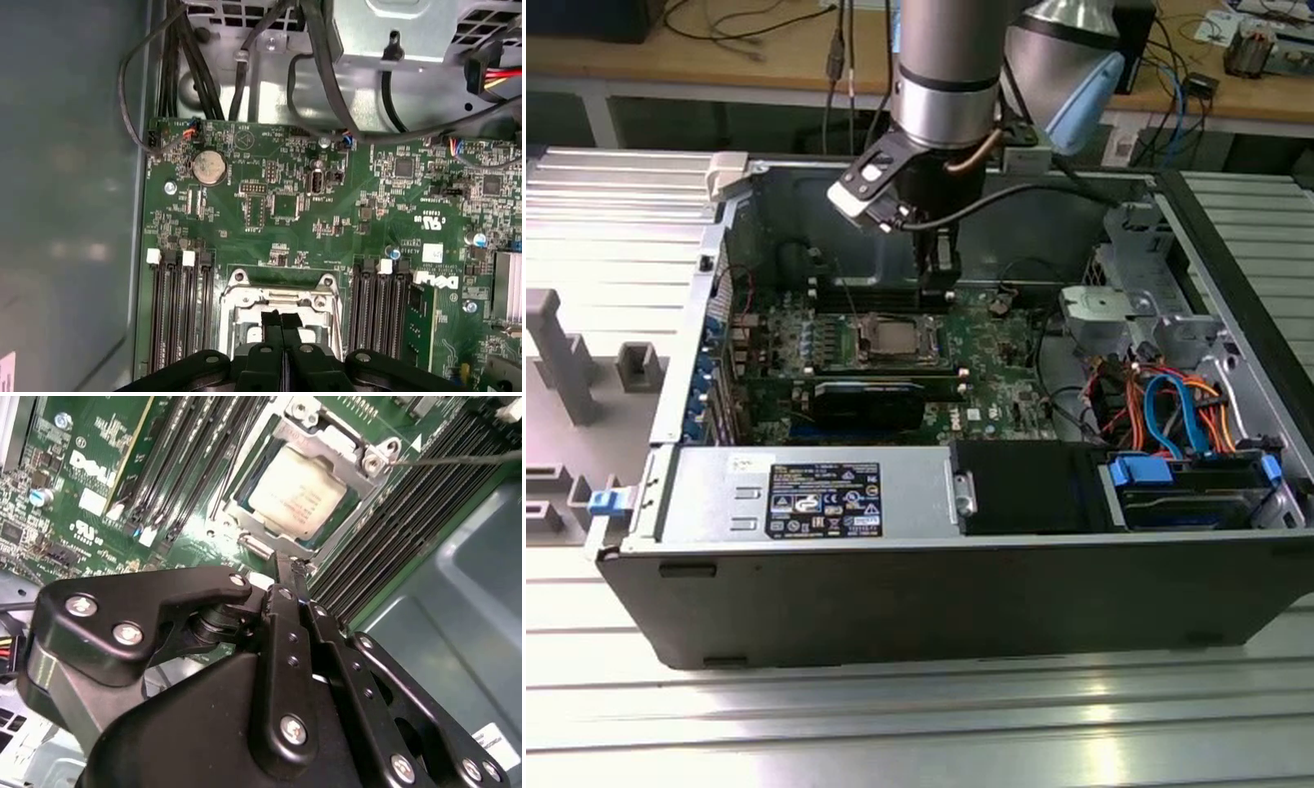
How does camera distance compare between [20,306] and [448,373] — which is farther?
[448,373]

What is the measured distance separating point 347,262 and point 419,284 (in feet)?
0.138

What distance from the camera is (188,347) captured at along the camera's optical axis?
200 millimetres

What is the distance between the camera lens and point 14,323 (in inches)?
3.91

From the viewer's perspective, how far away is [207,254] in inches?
7.27

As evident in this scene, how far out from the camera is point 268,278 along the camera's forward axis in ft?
0.665

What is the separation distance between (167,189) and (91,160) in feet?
0.211

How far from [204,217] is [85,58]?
106 millimetres

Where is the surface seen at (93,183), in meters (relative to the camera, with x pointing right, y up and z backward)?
(-0.075, 0.008, -0.143)

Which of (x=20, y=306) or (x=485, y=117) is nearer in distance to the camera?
(x=20, y=306)

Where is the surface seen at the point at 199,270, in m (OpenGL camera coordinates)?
(-0.036, -0.041, -0.191)

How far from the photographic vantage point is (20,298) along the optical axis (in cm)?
10.1

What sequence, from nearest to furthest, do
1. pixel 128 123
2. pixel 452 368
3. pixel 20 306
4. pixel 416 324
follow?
pixel 20 306 < pixel 128 123 < pixel 416 324 < pixel 452 368

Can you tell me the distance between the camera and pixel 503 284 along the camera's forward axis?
0.196 metres

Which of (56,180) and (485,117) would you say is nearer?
(56,180)

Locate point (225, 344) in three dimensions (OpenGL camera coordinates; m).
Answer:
(-0.022, -0.089, -0.200)

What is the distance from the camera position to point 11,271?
0.315 feet

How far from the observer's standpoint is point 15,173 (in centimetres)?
9.5

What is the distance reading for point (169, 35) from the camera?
8.45 inches

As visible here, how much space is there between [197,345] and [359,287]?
0.353ft

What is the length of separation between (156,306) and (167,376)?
0.365 ft

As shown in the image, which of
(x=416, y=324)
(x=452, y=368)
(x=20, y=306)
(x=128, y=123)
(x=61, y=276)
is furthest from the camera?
(x=452, y=368)

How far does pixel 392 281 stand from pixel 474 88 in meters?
0.119
